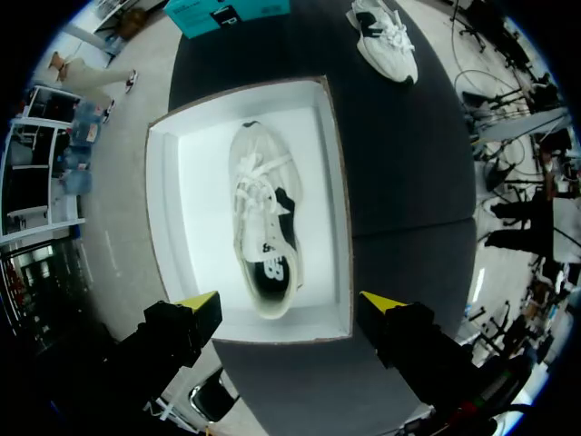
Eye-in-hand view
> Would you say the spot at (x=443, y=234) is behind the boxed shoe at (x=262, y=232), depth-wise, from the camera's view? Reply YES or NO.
YES
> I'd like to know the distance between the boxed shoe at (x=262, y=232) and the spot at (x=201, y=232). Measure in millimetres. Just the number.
170
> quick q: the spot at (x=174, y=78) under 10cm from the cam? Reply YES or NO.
NO
